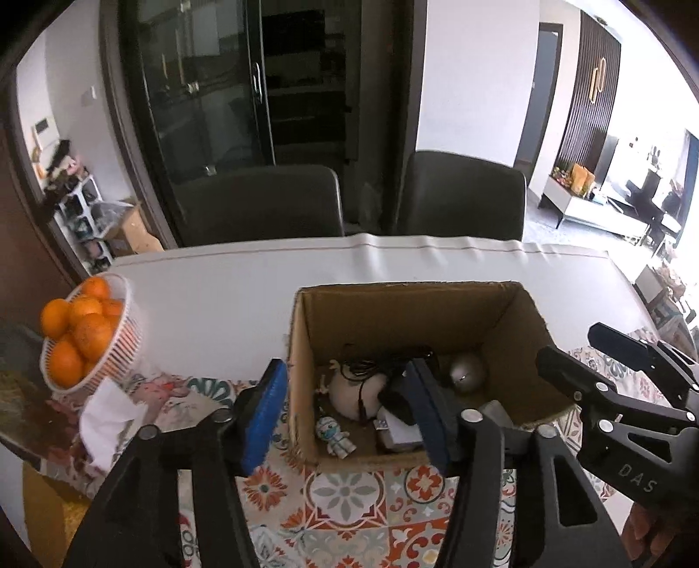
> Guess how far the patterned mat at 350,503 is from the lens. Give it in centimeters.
Somewhere near 23.8 cm.
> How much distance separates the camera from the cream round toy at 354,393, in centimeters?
The camera is 28.0 cm from the cream round toy at 354,393.
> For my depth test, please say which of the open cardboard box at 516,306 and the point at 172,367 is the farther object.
That would be the point at 172,367.
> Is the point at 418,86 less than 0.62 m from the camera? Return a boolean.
false
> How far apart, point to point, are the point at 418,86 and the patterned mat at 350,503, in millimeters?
That's roughly 1374 mm.
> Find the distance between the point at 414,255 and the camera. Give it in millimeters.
Approximately 501 mm.
